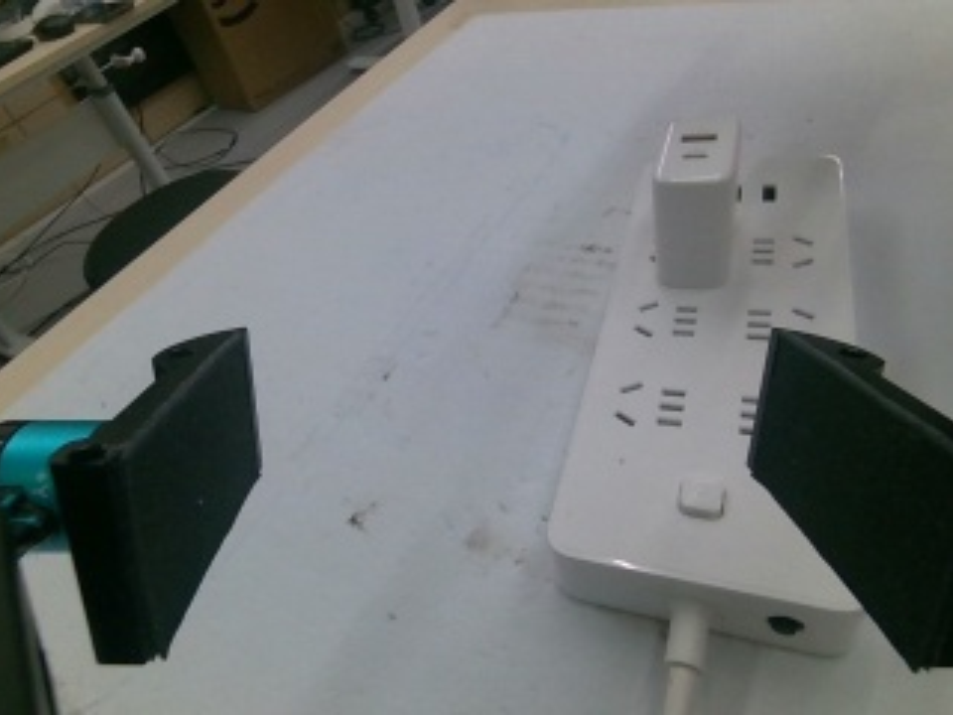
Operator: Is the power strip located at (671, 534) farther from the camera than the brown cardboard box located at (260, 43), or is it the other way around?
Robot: brown cardboard box
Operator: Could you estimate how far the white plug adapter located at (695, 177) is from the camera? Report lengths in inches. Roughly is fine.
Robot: 9
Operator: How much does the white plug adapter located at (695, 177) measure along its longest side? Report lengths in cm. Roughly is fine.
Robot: 6
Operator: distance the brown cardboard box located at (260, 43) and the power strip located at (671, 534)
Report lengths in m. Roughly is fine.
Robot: 2.69
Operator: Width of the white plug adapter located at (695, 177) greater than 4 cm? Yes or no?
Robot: no
